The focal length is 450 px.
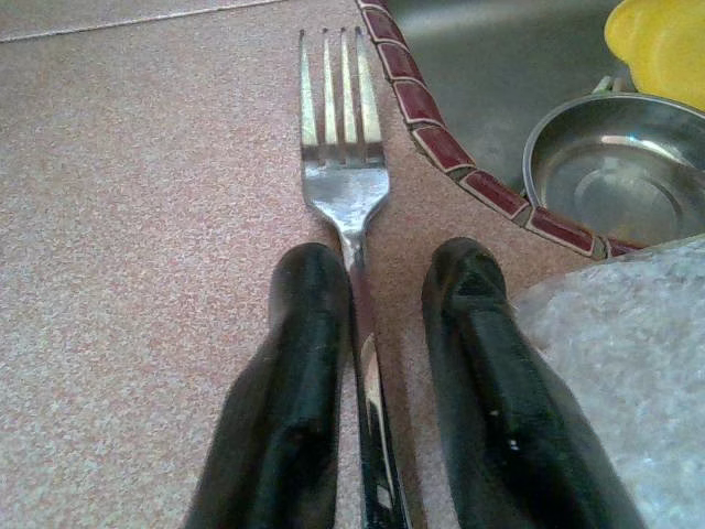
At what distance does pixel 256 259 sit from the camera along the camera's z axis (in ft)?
0.39

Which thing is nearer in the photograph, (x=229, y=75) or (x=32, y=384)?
(x=32, y=384)

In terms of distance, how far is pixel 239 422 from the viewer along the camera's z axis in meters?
0.06

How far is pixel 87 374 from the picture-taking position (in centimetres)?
10.7

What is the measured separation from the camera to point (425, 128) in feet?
0.45

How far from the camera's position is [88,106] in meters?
0.15

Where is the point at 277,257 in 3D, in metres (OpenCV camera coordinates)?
(-0.022, -0.001, 0.120)

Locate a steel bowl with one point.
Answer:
(617, 165)

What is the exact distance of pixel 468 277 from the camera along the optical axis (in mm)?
87

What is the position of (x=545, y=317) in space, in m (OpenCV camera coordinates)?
(0.036, 0.011, 0.085)

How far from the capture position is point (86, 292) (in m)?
0.12

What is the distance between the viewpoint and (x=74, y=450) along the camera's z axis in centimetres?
9.9

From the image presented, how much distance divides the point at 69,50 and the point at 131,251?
0.313ft

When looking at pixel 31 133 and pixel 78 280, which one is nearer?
pixel 78 280

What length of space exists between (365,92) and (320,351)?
9.5cm

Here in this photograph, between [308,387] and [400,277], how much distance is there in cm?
5.4

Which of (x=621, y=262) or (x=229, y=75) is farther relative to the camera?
(x=229, y=75)

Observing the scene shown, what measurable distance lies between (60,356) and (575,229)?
0.14 m
